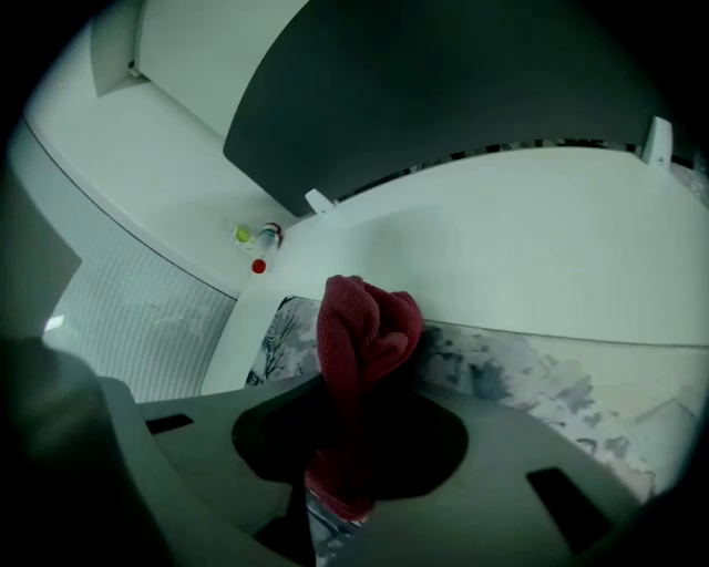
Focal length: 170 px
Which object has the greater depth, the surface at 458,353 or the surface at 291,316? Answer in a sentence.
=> That's the surface at 291,316.
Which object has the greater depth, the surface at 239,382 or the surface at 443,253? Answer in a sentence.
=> That's the surface at 239,382.
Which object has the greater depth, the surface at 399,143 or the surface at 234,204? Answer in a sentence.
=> That's the surface at 234,204.
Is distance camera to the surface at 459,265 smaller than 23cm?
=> Yes.
